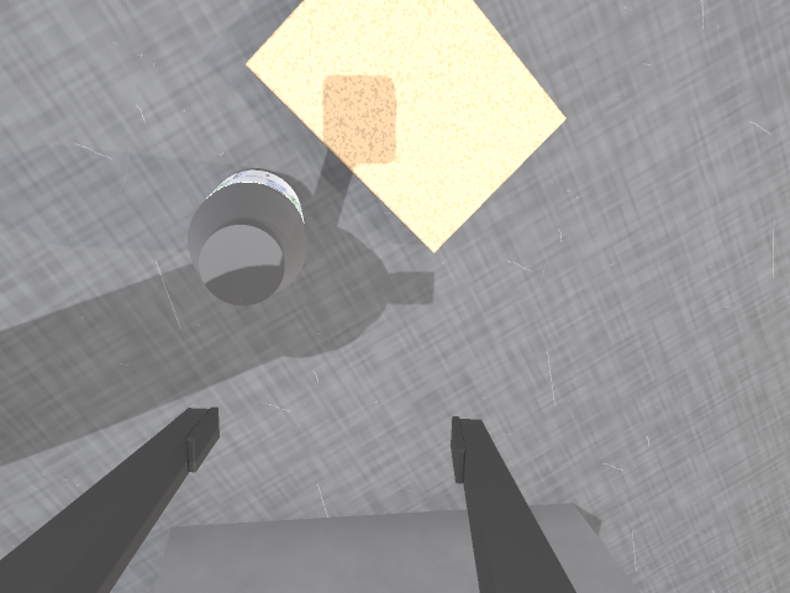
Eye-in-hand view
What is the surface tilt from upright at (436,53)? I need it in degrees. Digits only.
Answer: 90
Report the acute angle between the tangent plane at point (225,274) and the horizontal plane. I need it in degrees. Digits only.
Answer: 0
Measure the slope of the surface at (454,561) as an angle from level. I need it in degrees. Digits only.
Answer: 90
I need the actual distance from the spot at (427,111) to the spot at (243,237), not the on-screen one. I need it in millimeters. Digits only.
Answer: 147
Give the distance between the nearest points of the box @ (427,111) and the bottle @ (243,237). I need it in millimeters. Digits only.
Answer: 29
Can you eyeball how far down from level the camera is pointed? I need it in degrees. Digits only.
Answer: 70
